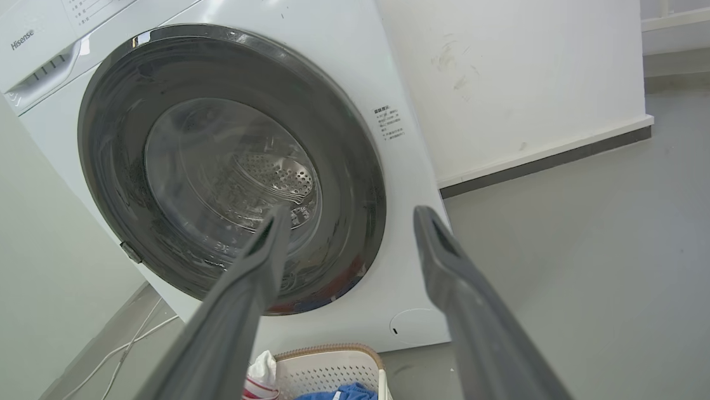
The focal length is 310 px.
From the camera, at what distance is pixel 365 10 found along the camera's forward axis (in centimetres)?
36.2

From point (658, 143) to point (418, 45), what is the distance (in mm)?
782

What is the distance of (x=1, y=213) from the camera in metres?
0.930

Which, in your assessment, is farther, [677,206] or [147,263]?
[677,206]

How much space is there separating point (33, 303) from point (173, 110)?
105.6 centimetres

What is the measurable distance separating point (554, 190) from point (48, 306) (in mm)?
1688

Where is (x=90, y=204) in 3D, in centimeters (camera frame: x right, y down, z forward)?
(-47.8, 0.8, 54.3)

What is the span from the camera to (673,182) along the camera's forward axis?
2.586ft

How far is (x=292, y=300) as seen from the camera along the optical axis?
1.806 ft

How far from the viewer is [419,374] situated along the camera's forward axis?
2.099ft

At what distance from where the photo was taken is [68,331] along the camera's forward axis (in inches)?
40.84

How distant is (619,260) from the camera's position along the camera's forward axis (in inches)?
26.65

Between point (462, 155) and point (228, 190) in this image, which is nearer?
point (228, 190)

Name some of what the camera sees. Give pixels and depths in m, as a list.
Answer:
- door (115, 181): 0.490 m

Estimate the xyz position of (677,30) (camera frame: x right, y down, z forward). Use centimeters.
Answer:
(124.1, -65.2, 116.0)

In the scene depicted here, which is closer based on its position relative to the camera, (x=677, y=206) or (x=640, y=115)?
(x=677, y=206)

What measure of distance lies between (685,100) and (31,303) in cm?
229.9

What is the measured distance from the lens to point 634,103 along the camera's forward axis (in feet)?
3.034
